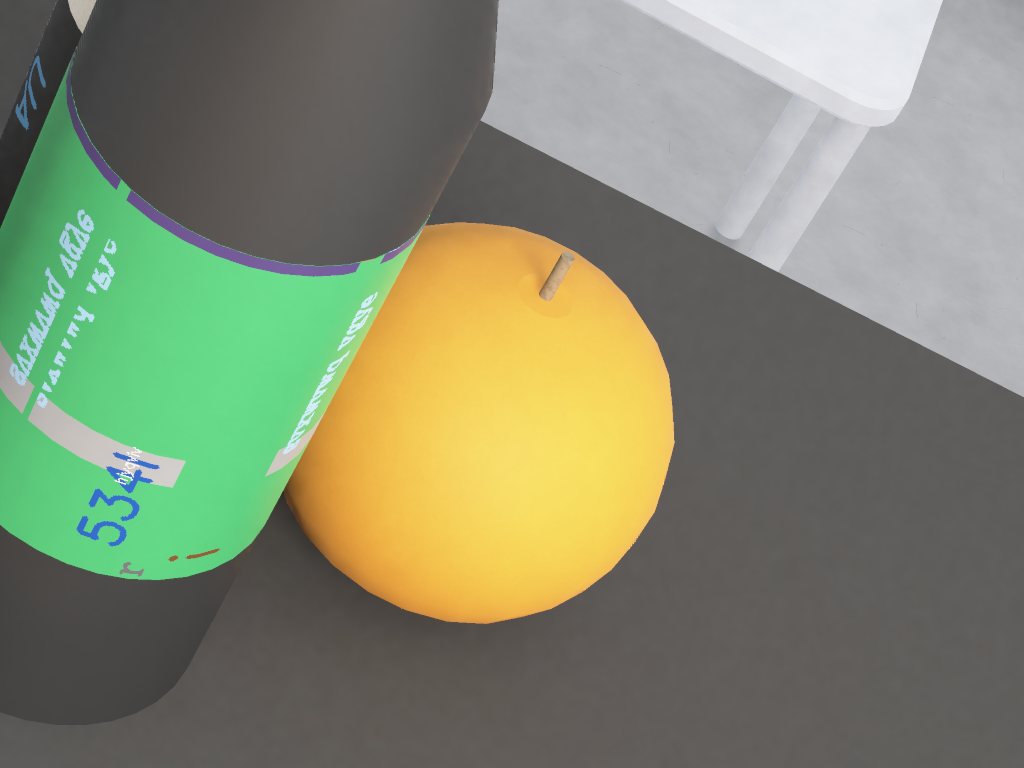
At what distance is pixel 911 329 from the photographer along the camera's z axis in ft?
10.536

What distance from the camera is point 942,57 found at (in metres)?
3.558

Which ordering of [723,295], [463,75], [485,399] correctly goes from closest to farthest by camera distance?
[463,75]
[485,399]
[723,295]

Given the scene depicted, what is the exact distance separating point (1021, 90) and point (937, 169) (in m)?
0.219

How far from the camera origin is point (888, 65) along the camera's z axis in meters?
2.649

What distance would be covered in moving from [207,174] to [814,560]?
0.228m

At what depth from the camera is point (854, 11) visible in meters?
2.683

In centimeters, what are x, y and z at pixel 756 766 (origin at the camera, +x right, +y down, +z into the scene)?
(4.6, 7.2, 63.4)

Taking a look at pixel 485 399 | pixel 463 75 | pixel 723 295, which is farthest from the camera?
pixel 723 295

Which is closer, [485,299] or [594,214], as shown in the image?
[485,299]

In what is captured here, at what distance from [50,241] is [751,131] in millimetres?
2840

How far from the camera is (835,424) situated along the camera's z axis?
0.713 metres

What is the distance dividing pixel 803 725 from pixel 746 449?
7.2cm

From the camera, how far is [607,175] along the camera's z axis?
10.453 ft

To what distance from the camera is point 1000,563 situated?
70.3 centimetres

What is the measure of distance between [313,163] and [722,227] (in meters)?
2.717

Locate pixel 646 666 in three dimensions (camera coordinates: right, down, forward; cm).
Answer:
(2.6, 5.4, 64.1)

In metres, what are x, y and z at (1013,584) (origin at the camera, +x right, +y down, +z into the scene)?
(0.104, 0.042, 0.700)

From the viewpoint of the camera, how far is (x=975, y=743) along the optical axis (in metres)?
0.663

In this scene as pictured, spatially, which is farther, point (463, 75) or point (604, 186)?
point (604, 186)

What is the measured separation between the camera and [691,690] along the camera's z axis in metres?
0.641

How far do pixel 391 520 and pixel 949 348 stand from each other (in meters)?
2.666
